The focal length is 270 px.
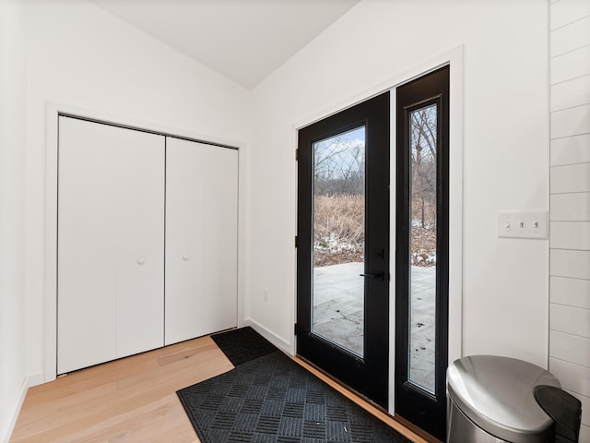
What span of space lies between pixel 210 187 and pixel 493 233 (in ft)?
8.15

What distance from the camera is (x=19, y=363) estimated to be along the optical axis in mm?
1834

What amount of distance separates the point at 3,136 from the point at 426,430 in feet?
9.37

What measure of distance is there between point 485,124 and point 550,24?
1.38ft

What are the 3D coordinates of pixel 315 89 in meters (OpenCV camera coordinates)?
(0.18, -1.13, 2.30)

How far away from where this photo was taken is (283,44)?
244 centimetres

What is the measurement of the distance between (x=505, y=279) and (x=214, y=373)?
7.01 feet

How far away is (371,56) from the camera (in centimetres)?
183

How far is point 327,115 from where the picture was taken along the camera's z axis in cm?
219

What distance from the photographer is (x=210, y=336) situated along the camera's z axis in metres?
2.88

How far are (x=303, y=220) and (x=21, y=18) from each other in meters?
2.43

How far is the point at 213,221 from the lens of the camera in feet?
9.57

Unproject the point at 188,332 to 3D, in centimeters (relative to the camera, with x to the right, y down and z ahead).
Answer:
(-109, 114, 277)

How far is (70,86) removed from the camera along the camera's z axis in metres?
2.14

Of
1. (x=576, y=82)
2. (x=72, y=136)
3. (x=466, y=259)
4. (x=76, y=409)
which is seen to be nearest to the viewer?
(x=576, y=82)

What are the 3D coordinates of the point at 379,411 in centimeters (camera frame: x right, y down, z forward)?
(55, 123, 175)

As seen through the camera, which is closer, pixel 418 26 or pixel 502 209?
pixel 502 209

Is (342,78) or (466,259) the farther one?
(342,78)

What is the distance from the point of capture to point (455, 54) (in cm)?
140

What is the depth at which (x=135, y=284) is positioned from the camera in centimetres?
246

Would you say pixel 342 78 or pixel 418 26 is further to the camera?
pixel 342 78

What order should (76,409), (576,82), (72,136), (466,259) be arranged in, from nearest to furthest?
(576,82), (466,259), (76,409), (72,136)

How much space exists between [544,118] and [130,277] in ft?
9.83
